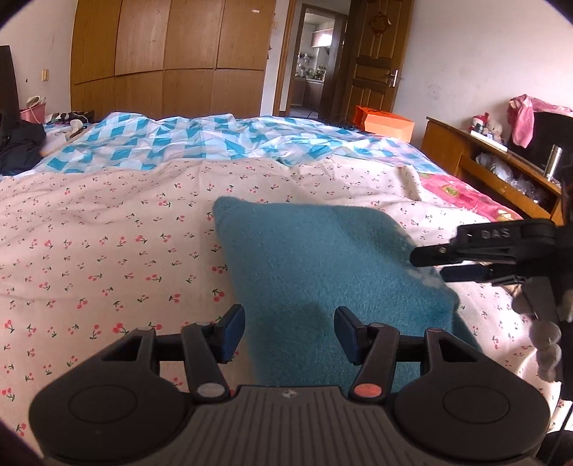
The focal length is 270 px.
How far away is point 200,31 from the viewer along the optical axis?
4.748 ft

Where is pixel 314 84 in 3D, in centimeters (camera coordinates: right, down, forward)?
(52.3, -336.5, 473.0)

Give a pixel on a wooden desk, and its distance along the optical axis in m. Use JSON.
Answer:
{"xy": [494, 169], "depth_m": 1.006}

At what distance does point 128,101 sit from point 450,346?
7.708ft

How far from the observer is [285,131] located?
0.840m

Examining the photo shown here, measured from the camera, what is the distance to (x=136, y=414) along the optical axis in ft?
0.149

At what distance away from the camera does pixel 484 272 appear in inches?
7.97

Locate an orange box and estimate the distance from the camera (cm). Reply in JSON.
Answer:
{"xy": [386, 123], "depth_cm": 105.8}

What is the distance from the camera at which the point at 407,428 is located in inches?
1.74

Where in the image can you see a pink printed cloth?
(462,195)

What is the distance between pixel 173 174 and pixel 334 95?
3.141 m

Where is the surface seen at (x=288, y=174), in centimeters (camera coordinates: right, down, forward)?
(-0.1, -16.5, 57.7)

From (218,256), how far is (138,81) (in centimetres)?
208.8

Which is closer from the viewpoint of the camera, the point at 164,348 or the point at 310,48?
the point at 164,348

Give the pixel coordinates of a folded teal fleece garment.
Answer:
(322, 272)

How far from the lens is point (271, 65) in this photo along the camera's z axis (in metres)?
2.089

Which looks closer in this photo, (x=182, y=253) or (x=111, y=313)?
(x=111, y=313)

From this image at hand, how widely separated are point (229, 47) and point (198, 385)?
7.491 feet

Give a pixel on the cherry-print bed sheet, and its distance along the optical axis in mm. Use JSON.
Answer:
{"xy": [107, 251], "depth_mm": 293}

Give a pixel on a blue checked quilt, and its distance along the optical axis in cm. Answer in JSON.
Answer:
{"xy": [200, 143], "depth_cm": 62.6}

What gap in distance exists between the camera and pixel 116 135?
2.467 ft

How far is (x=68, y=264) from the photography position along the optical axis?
0.259 meters

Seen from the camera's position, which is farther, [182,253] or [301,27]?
[301,27]
